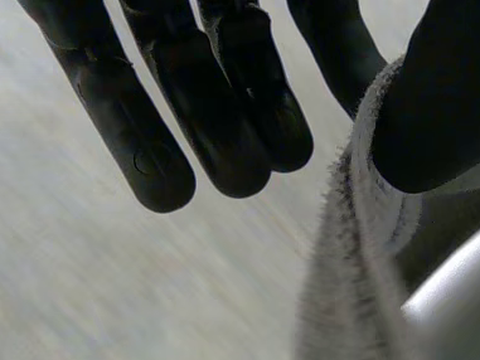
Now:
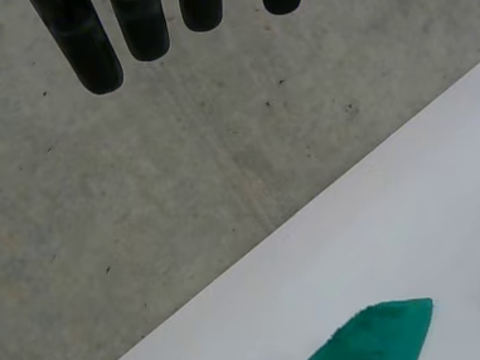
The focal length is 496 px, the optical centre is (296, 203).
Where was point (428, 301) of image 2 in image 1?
out of view
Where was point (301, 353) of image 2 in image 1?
out of view
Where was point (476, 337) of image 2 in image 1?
out of view
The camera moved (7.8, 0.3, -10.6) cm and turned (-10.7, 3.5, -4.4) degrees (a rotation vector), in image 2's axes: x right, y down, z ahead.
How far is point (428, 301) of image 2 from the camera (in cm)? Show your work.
In image 1: out of view, so can't triangulate
Estimated depth ≈ 33.6 cm
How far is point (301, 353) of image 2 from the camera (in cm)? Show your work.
In image 1: out of view, so can't triangulate
Estimated depth ≈ 37.5 cm
